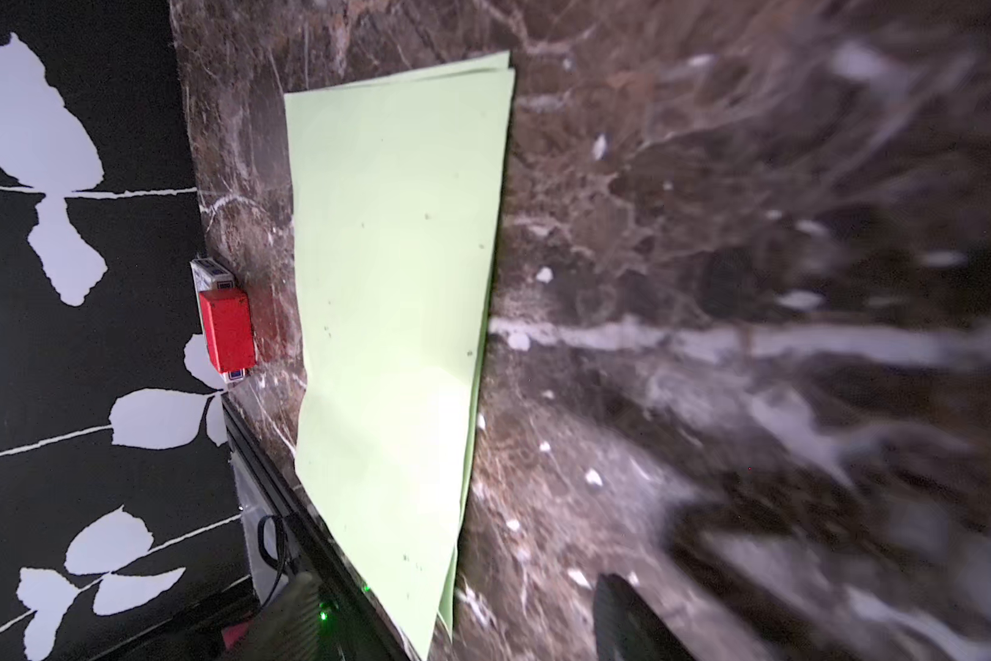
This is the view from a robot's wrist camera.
### If you want to line up with the small red block at [224, 302], is it a left or a right move? Answer in a sentence.
The lateral correction needed for the small red block at [224, 302] is to the left.

### My fingers vs the paper at [395, 144]: how far apart, left to right in mm? Answer in a sentence.
The left/right gap between the gripper fingers and the paper at [395, 144] measures 22 millimetres to the left.

### depth from camera for the small red block at [224, 302]
(in mm) Answer in a sentence.
In this image, the depth of the small red block at [224, 302] is roughly 317 millimetres.

### How far forward until the jaws are level with the paper at [395, 144] in mm? Answer in a sentence.
Projected onto the approach axis, the distance from the fingertips to the paper at [395, 144] comes to 100 millimetres.

